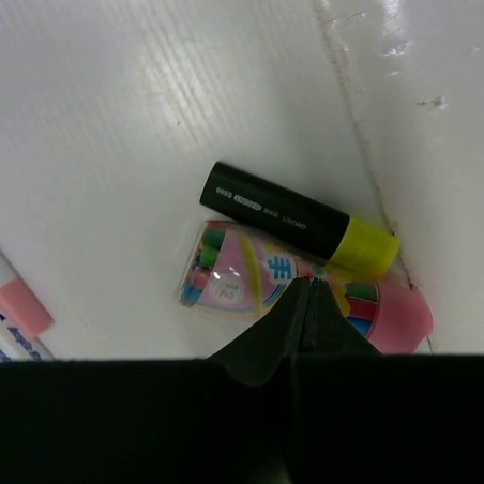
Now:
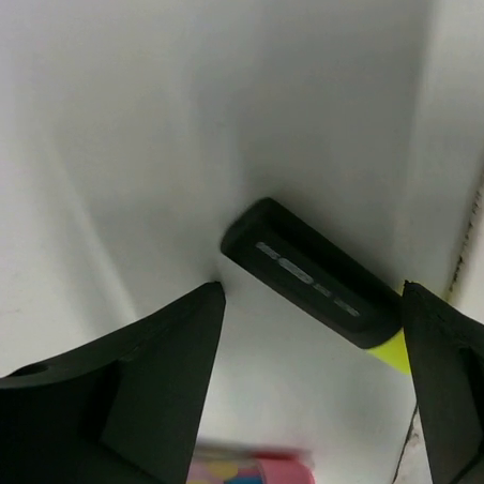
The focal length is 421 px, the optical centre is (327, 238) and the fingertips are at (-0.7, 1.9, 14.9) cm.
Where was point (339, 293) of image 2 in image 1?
[287, 213]
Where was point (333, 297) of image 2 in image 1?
[281, 216]
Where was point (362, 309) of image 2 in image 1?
[307, 221]
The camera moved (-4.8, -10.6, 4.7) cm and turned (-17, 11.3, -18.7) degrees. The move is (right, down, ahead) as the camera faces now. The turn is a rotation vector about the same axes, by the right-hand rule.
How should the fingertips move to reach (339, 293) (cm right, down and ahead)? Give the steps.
In image 1: (287, 213)
Lens distortion: small
Corrected for the turn = (287, 213) rotated by (17, -11.3, 18.7) degrees = (229, 52)
Shift in y = 52 - 293 = -241 px
Pixels from centre = 52 - 238 = -186 px
Depth = (focal length × move down - pixels from centre × move ahead) / shift = (421 × (-10.6) - (-186) × 4.7) / (-241) = (-4462.6 - (-874.2)) / (-241) = -3588.4 / (-241) = 14.9 cm
Right of the camera = (x - centre x) × depth / focal length = (339 - 327) × 14.9 / 421 = 0.4 cm
Down from the camera = (y - centre y) × depth / focal length = (293 - 238) × 14.9 / 421 = 1.9 cm
From the fingertips = (right, down, depth) - fingertips = (0.4, 1.9, 14.9) - (-0.7, 1.9, 14.9) = (1.1, 0.0, 0.0) cm
Between the fingers? yes
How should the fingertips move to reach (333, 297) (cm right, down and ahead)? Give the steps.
In image 1: (281, 216)
Lens distortion: small
Corrected for the turn = (281, 216) rotated by (17, -11.3, 18.7) degrees = (221, 53)
Shift in y = 53 - 297 = -244 px
Pixels from centre = 53 - 238 = -185 px
Depth = (focal length × move down - pixels from centre × move ahead) / shift = (421 × (-10.6) - (-185) × 4.7) / (-244) = (-4462.6 - (-869.5)) / (-244) = -3593.1 / (-244) = 14.7 cm
Right of the camera = (x - centre x) × depth / focal length = (333 - 327) × 14.7 / 421 = 0.2 cm
Down from the camera = (y - centre y) × depth / focal length = (297 - 238) × 14.7 / 421 = 2.1 cm
From the fingertips = (right, down, depth) - fingertips = (0.2, 2.1, 14.7) - (-0.7, 1.9, 14.9) = (0.9, 0.2, -0.2) cm
Between the fingers? yes
